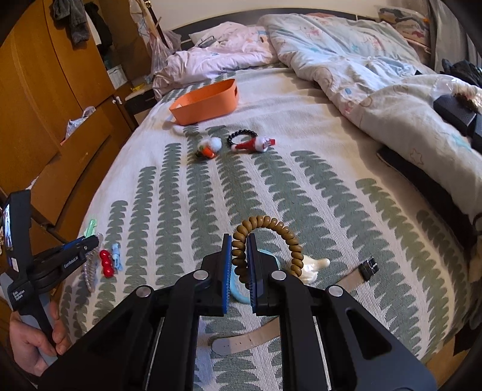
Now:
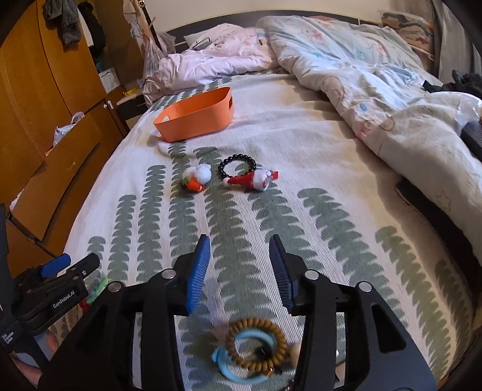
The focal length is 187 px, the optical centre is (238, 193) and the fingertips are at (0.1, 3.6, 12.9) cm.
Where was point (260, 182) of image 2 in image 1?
[260, 144]
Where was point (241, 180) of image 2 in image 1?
[246, 145]
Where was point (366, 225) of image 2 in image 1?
[348, 175]
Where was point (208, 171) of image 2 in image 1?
[219, 142]
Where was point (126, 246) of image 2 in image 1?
[147, 204]
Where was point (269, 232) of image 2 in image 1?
[268, 178]
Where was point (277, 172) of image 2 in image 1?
[274, 140]
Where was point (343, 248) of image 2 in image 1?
[327, 189]
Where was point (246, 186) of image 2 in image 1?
[250, 149]
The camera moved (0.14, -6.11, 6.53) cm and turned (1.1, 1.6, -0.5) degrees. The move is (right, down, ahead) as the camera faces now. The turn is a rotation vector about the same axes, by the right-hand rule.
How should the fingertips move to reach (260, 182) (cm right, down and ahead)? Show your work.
Same point in image 1: (260, 144)
Lens distortion: small
With the camera's turn undone = (260, 144) rotated by (-1.1, -1.6, 0.5) degrees = (255, 148)
Parallax in y = 148 − 182 = -34 px
Pixels from centre = 148 − 193 = -45 px
Depth = (focal length × move down − pixels from centre × move ahead) / parallax = (187 × (-6.11) − (-45) × 6.53) / (-34) = (-1142.57 − (-293.85)) / (-34) = -848.72 / (-34) = 25.0 cm
Right of the camera = (x − centre x) × depth / focal length = (260 − 238) × 25.0 / 187 = 2.9 cm
Down from the camera = (y − centre y) × depth / focal length = (182 − 193) × 25.0 / 187 = -1.5 cm
Offset = (right, down, depth) − fingertips = (2.9, -1.5, 25.0) − (0.1, 3.6, 12.9) = (2.8, -5.1, 12.1) cm
If I closed now, would that point be between the fingertips? no
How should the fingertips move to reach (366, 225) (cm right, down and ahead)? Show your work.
Same point in image 1: (348, 175)
Lens distortion: too large to triangulate
Estimated depth ≈ 19.2 cm
Right of the camera ≈ 16.1 cm
Down from the camera ≈ 4.0 cm
Offset = (right, down, depth) − fingertips = (16.1, 4.0, 19.2) − (0.1, 3.6, 12.9) = (16.0, 0.4, 6.3) cm
If I closed now, would that point be between the fingertips? no
